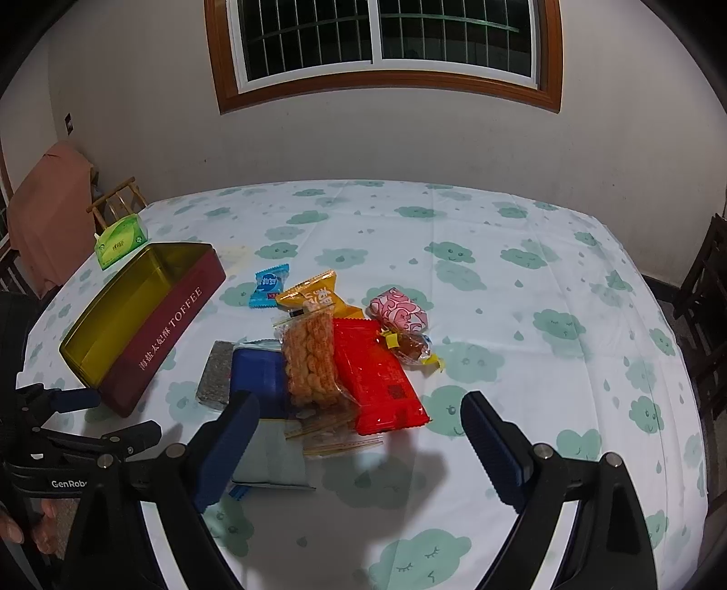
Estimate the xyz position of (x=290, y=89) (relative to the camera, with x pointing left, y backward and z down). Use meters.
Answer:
(0.293, -0.899, -0.981)

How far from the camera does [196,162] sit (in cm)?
121.0

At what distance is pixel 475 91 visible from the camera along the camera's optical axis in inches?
30.19

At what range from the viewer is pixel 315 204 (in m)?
0.476

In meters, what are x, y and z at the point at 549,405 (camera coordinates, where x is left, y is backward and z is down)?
(-0.166, -0.191, 0.079)

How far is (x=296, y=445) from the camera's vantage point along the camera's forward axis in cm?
17.6

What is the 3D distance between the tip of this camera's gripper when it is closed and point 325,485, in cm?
9.7

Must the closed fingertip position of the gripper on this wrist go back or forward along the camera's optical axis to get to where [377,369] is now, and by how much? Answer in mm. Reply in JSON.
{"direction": "forward", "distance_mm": 81}

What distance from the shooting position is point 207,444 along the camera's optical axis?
0.070 meters

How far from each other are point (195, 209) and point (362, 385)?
0.612 metres

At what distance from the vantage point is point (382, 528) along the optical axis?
0.478 feet

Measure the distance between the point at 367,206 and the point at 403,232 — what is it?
4.12 inches

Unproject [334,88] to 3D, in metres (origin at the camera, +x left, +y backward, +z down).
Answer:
(0.096, -0.879, -0.940)

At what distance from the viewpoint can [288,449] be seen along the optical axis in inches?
6.79

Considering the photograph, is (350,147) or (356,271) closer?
(356,271)

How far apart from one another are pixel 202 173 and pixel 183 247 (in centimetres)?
131.6

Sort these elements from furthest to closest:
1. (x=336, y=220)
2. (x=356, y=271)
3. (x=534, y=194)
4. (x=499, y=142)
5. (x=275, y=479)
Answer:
(x=534, y=194)
(x=499, y=142)
(x=336, y=220)
(x=356, y=271)
(x=275, y=479)

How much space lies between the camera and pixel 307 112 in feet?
3.194

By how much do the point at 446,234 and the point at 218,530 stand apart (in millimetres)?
433

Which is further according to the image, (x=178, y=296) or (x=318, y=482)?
(x=178, y=296)

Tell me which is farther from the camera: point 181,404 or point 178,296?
point 178,296

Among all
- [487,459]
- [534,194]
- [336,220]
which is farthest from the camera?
[534,194]

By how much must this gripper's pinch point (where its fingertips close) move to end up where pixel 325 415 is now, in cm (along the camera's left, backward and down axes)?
(2.4, -5.6, 3.4)

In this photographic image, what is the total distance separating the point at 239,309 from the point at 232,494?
7.97 inches

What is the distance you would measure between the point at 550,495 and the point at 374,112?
1.248 meters

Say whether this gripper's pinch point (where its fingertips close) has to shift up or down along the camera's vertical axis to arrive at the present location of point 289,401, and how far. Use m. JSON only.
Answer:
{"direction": "down", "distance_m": 0.028}

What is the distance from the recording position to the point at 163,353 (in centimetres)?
25.3
